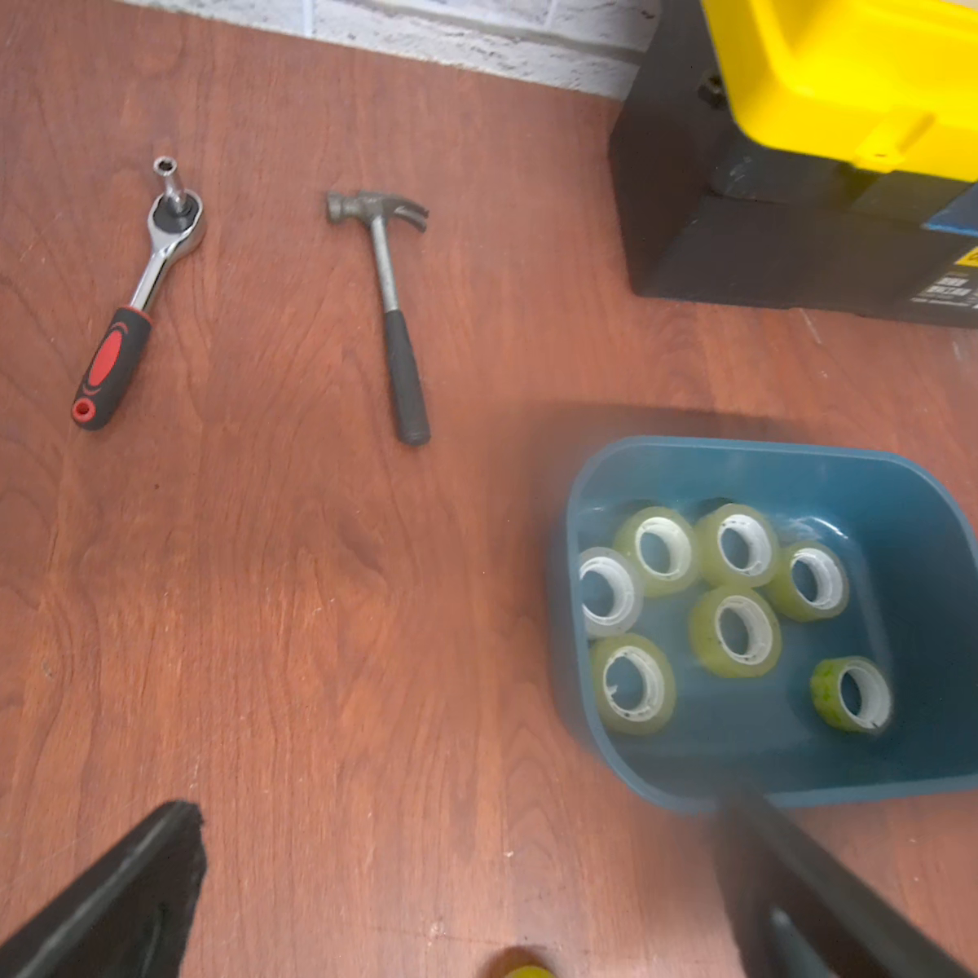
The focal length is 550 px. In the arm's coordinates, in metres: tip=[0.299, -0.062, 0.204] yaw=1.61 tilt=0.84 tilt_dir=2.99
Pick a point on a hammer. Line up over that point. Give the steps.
Hammer: at (370, 205)
Where the gripper would land: (385, 751)
Error right in the image ≈ -0.025 m
Error up in the image ≈ 0.309 m
Image right, in the arm's axes = (cos(yaw), sin(yaw)) = (cos(1.61), sin(1.61)) = (-0.039, 0.999)
Image up, in the arm's axes = (-sin(yaw), cos(yaw)) = (-0.999, -0.039)
Move = error right · image right + error up · image up = -0.025 · (-0.039, 0.999) + 0.309 · (-0.999, -0.039) = (-0.308, -0.037) m
Target = tip + move = (0.299, -0.062) + (-0.308, -0.037) = (-0.009, -0.099) m
Length of the move = √((-0.308)² + (-0.037)²) = 0.310 m
Lined up before moving (within 0.02 m)? 0.310 ≥ 0.02, so no
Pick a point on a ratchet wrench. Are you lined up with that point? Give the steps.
Ratchet wrench: at (174, 222)
Where the gripper would land: (385, 751)
Error right in the image ≈ -0.138 m
Error up in the image ≈ 0.276 m
Image right, in the arm's axes = (cos(yaw), sin(yaw)) = (cos(1.61), sin(1.61)) = (-0.039, 0.999)
Image up, in the arm's axes = (-sin(yaw), cos(yaw)) = (-0.999, -0.039)
Move = error right · image right + error up · image up = -0.138 · (-0.039, 0.999) + 0.276 · (-0.999, -0.039) = (-0.270, -0.149) m
Target = tip + move = (0.299, -0.062) + (-0.270, -0.149) = (0.029, -0.211) m
Length of the move = √((-0.270)² + (-0.149)²) = 0.308 m
Lined up (within 0.02 m)? 0.308 ≥ 0.02, so no
